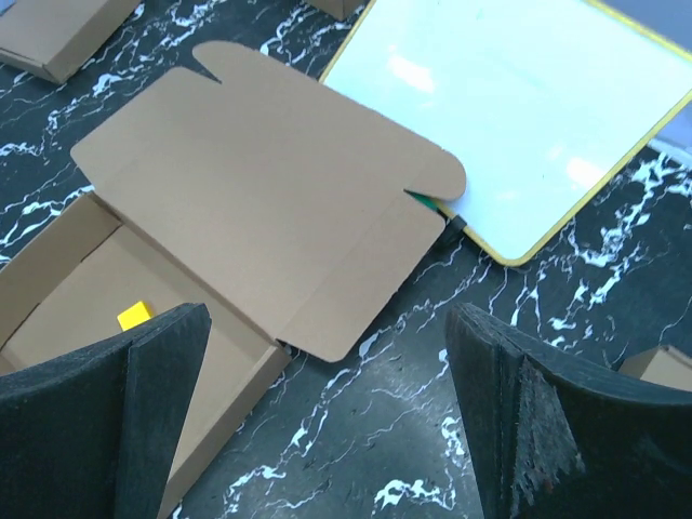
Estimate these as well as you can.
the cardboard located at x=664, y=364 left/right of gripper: Right
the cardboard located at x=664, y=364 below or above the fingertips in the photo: Below
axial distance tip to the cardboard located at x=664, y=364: 54 millimeters
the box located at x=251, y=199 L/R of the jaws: Left
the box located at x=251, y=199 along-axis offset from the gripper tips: 225 millimeters
